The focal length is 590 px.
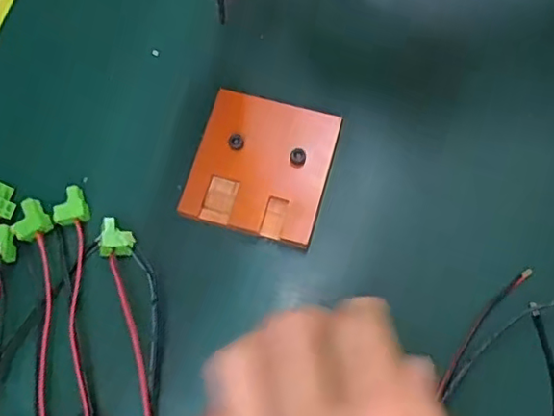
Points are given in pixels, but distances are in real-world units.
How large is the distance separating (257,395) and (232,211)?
0.430 feet

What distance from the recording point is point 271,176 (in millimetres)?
319

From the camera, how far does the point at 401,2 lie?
37.5cm

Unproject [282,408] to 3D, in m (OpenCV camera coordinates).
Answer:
(0.002, 0.065, 0.194)

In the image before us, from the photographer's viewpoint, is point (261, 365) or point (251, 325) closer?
point (261, 365)

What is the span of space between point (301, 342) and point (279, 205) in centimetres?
11.6

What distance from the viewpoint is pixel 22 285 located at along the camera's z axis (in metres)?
0.315

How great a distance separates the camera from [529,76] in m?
0.389

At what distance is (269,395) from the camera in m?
0.199

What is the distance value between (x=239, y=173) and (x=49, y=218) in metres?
0.103

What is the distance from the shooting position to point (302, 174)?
0.317m

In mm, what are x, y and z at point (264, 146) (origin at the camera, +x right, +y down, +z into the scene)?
(-7, -33, 323)

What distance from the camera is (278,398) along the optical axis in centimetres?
19.7

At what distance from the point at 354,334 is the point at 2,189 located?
8.42 inches

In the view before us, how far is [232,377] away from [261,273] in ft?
0.344

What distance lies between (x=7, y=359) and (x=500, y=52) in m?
0.343

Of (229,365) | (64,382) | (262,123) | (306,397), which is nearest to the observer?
(306,397)

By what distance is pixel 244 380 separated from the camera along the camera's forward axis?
0.683ft

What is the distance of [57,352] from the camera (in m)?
0.301

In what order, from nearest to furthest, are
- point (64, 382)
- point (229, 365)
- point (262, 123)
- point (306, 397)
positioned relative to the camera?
point (306, 397)
point (229, 365)
point (64, 382)
point (262, 123)

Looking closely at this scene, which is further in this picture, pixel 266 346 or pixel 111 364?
pixel 111 364

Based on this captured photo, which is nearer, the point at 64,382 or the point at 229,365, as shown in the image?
the point at 229,365

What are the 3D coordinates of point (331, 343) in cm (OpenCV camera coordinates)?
(1.9, 4.7, 20.8)
